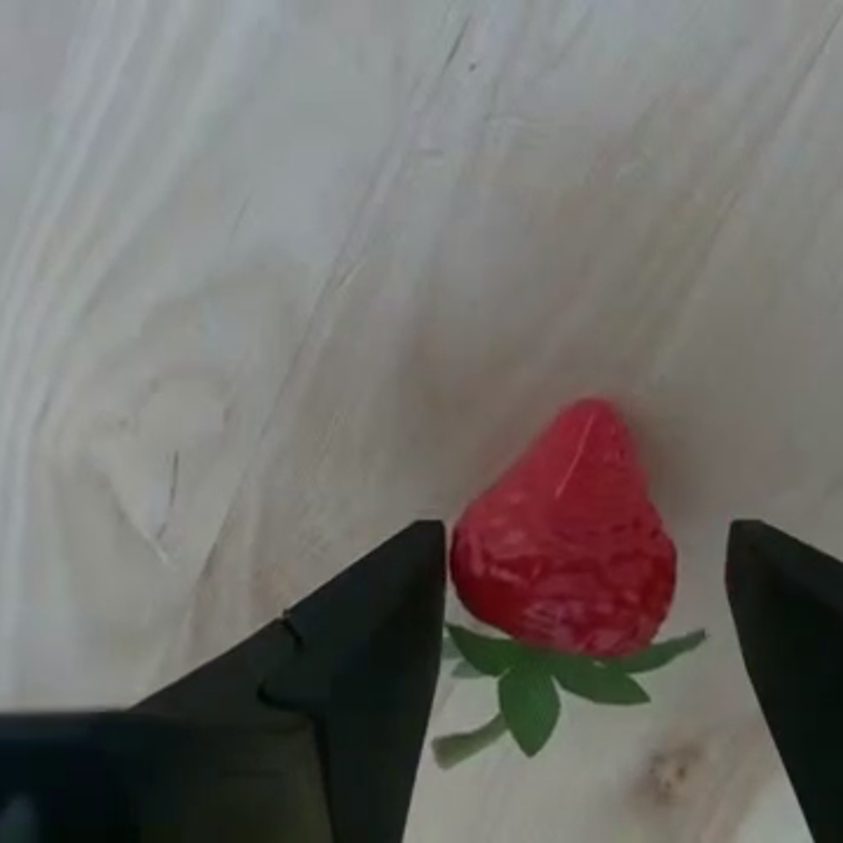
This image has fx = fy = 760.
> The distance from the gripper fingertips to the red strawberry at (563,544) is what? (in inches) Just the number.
0.6
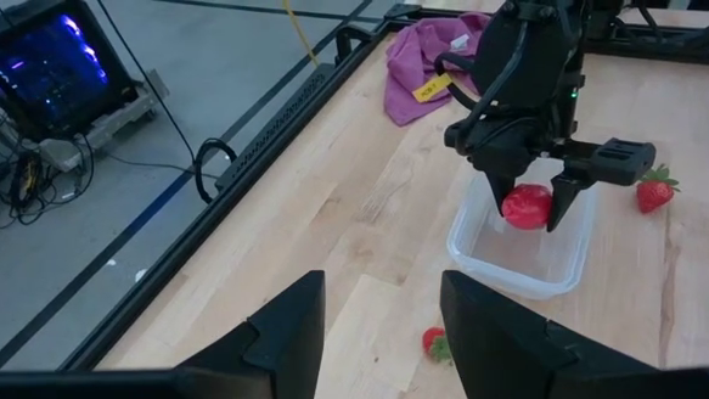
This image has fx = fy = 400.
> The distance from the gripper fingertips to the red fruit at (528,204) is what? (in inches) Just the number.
12.6
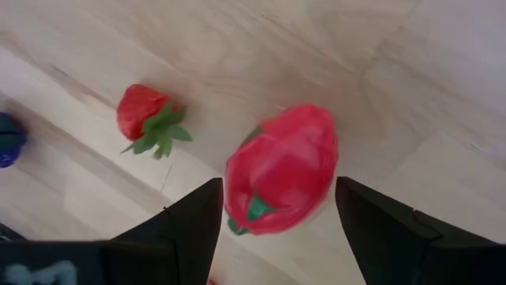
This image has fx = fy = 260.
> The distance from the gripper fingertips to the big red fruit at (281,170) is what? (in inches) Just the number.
0.5
